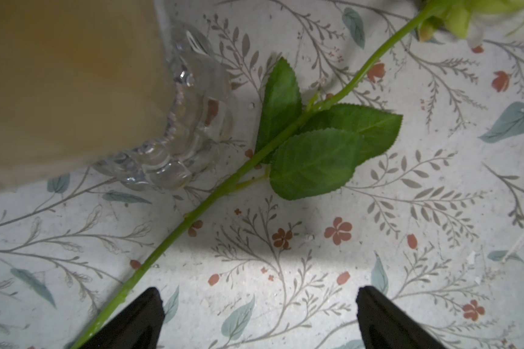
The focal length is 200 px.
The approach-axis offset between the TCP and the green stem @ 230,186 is 4.7 cm.
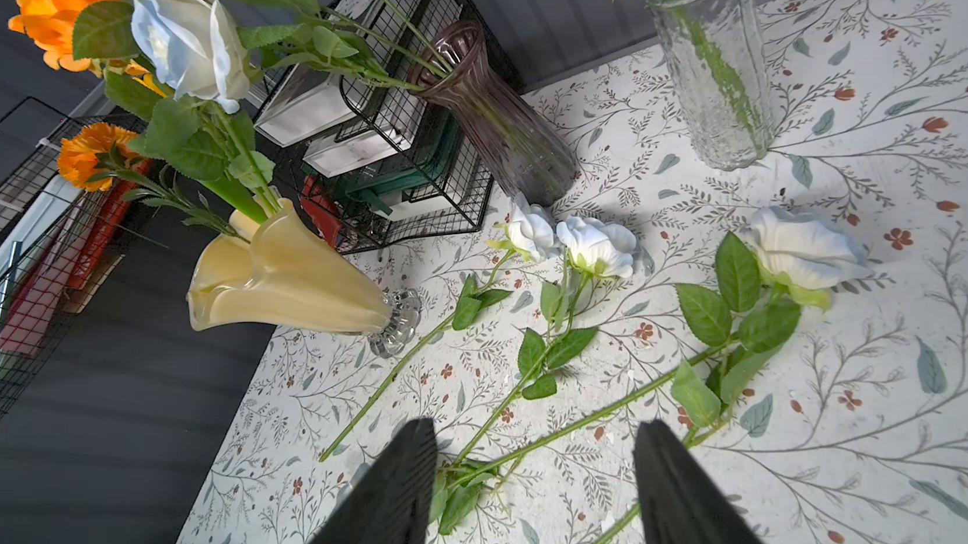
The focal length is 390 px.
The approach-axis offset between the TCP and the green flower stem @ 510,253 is 34.6 cm.
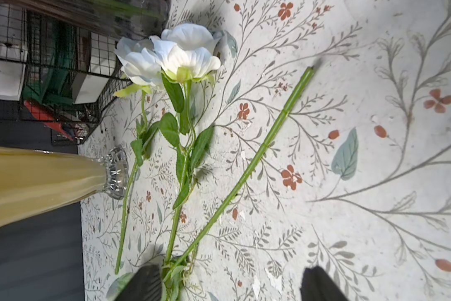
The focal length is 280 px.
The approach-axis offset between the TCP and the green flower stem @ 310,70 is 13.6 cm.
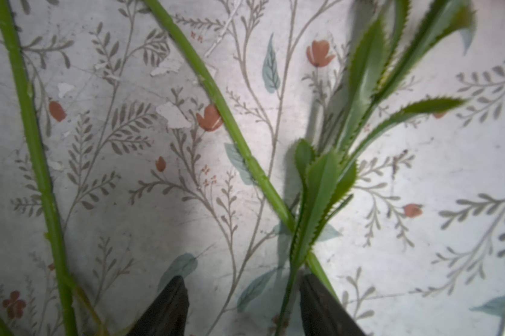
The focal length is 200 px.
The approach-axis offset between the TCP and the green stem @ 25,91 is 4.2 cm.
